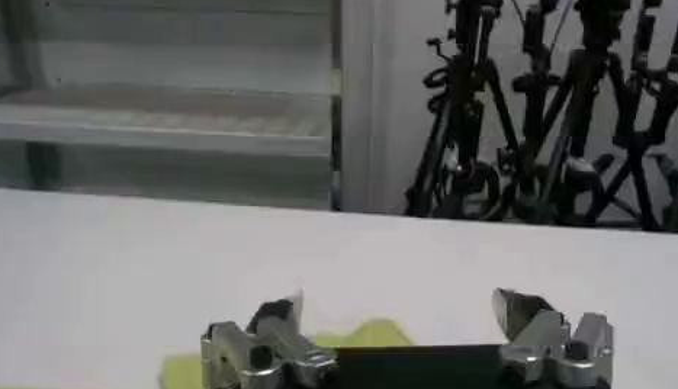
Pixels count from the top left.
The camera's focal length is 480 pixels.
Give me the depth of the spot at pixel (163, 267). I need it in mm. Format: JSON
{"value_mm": 410}
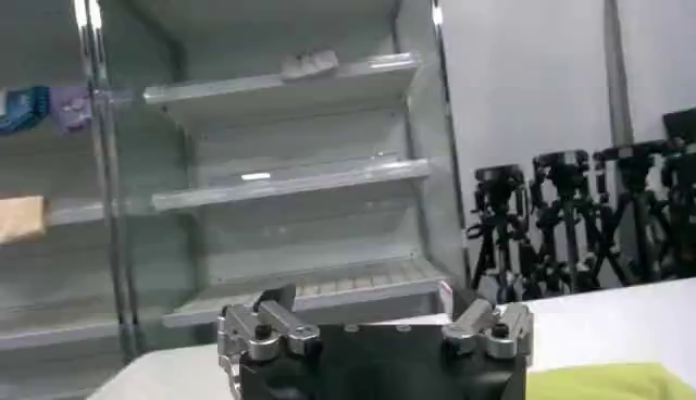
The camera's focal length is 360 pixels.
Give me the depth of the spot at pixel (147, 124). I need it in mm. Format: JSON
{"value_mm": 1206}
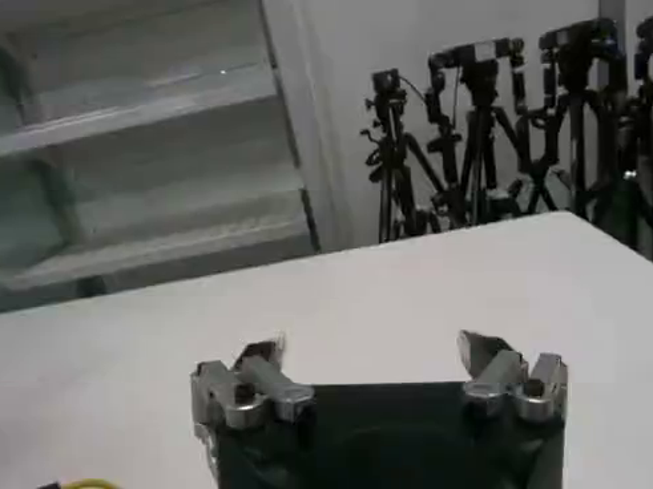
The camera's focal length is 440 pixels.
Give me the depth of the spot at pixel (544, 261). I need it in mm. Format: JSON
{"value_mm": 522}
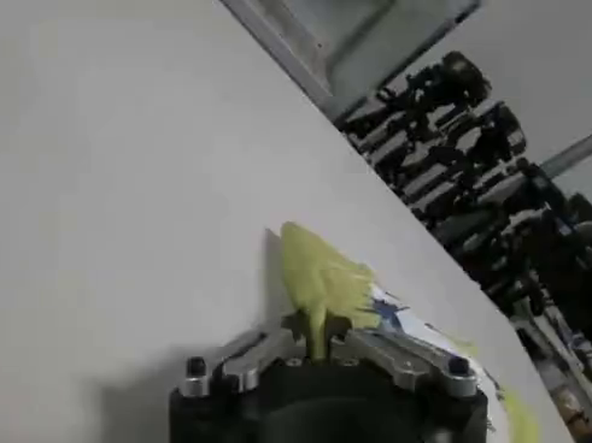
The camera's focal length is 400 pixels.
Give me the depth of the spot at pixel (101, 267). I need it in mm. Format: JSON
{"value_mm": 149}
